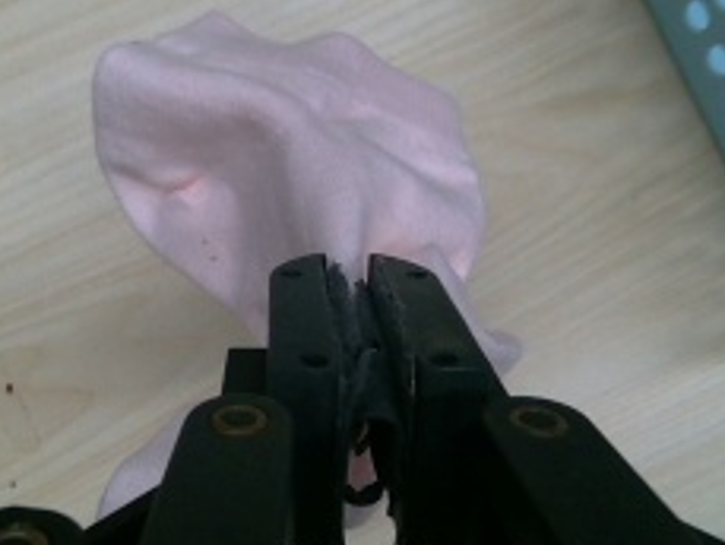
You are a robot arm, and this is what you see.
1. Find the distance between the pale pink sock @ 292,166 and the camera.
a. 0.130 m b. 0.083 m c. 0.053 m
a. 0.130 m
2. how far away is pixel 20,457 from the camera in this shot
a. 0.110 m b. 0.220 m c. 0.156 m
b. 0.220 m
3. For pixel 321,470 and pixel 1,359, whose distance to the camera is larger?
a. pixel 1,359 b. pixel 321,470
a. pixel 1,359
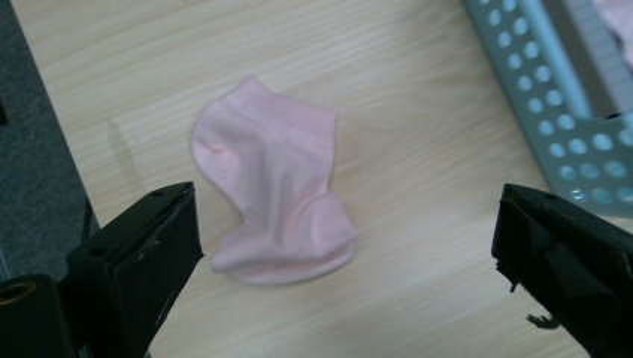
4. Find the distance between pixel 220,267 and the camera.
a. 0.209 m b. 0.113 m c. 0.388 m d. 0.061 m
a. 0.209 m
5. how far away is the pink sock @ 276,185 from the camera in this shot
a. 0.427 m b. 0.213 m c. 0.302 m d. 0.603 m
b. 0.213 m
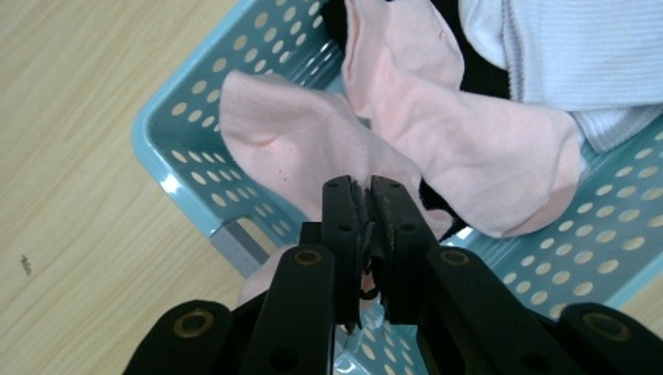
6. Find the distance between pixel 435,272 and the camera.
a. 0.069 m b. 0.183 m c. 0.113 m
a. 0.069 m
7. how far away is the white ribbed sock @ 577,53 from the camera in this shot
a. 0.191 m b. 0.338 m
a. 0.191 m
